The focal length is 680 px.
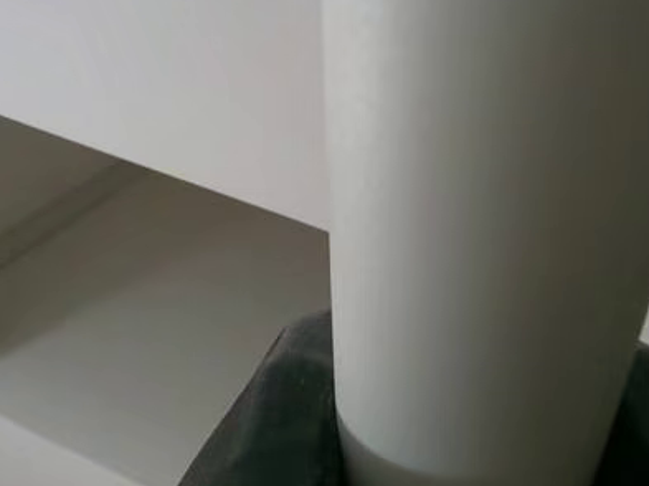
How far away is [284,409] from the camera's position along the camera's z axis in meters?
0.064

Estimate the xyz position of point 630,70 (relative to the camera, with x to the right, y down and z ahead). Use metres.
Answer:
(0.023, -0.013, 0.050)

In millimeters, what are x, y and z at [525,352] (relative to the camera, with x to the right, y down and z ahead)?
(17, 9, 55)

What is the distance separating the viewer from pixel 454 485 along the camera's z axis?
6.0 cm

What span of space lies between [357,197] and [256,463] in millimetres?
25

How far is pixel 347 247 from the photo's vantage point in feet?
0.196

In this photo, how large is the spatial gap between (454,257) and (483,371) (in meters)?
0.010

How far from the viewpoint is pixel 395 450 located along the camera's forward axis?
0.061m

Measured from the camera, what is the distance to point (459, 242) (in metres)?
0.054

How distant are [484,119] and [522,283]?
0.044 ft

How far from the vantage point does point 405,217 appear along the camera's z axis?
0.182 feet

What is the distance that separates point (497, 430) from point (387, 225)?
20 mm

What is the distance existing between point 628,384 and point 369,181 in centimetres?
3.5

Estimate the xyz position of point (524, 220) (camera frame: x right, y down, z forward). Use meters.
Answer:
(0.016, -0.002, 0.052)

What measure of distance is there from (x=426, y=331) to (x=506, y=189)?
0.045 feet

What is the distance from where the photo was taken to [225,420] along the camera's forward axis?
0.068m

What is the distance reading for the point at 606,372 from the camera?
0.058m

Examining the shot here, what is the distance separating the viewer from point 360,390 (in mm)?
62
